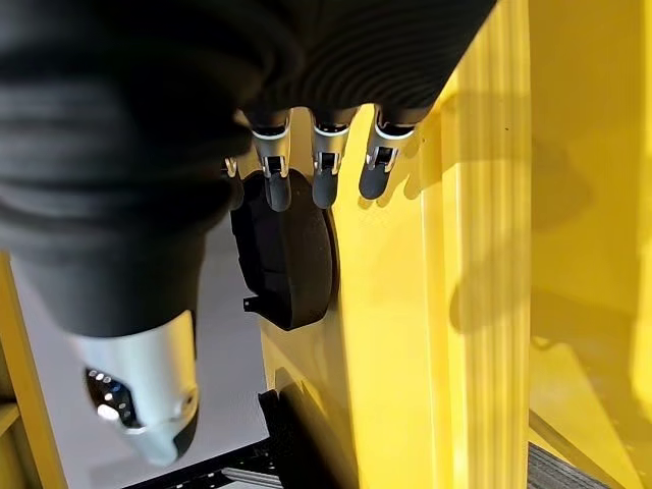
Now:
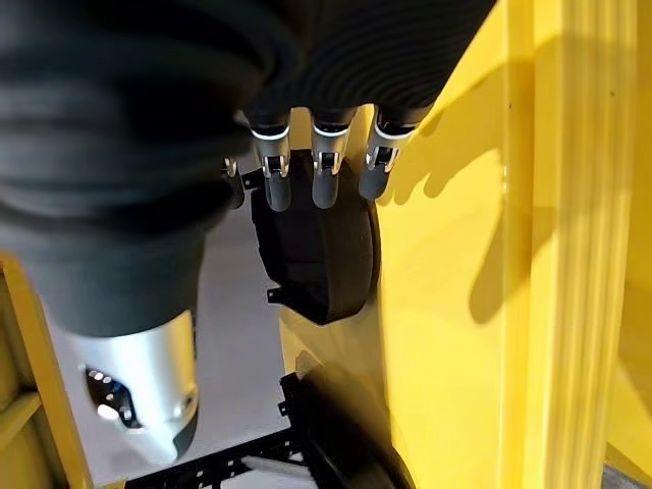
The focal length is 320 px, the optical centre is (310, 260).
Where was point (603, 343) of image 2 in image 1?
[514, 342]
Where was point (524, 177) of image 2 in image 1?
[438, 200]
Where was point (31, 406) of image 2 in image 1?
[9, 417]
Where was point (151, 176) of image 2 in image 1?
on the gripper
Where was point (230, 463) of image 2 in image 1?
[211, 474]
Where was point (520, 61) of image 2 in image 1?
hidden
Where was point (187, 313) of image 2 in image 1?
on the gripper
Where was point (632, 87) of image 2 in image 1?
[525, 123]
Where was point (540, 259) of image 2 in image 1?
[452, 269]
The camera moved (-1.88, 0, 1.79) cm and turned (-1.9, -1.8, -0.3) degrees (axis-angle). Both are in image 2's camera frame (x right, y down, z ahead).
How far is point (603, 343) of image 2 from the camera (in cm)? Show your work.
Same point in image 1: (514, 342)
Lens distortion: small
With the camera's turn undone = (514, 342) rotated by (1.9, 1.8, 0.3) degrees = (526, 333)
Parallax in x = 526 - 603 = -77 px
Pixels from centre = 526 - 310 = 216 px
Depth = (focal length * move right - pixels from centre * move ahead) / parallax = (320 * (-1.88) - 216 * 1.79) / (-77) = (-601.6 - 386.64) / (-77) = -988.24 / (-77) = 12.8 cm
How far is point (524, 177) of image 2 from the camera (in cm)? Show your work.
Same point in image 1: (438, 200)
Lens distortion: small
With the camera's turn undone = (438, 200) rotated by (1.9, 1.8, 0.3) degrees = (451, 189)
Parallax in x = 451 - 524 = -73 px
Pixels from centre = 451 - 310 = 141 px
Depth = (focal length * move right - pixels from centre * move ahead) / parallax = (320 * (-1.88) - 141 * 1.79) / (-73) = (-601.6 - 252.39) / (-73) = -853.99 / (-73) = 11.7 cm
